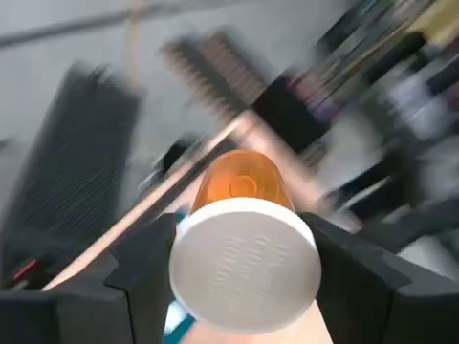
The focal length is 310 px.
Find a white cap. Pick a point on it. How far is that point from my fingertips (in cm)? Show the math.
Where the fingertips would meet: at (240, 229), depth ≈ 11.0 cm
White cap: at (246, 270), depth ≈ 8.8 cm
Forward = object depth − fingertip depth = 8.8 − 11.0 = -2.2 cm
Right of the fingertips ≈ 0.0 cm
Down from the fingertips ≈ 0.8 cm
Straight-line distance = √(forward² + right² + down²) = √((-2.2)² + 0.0² + 0.8²) = 2.3 cm
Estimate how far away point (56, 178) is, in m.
0.756
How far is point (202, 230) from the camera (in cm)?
8.6
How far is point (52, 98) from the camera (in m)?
1.519
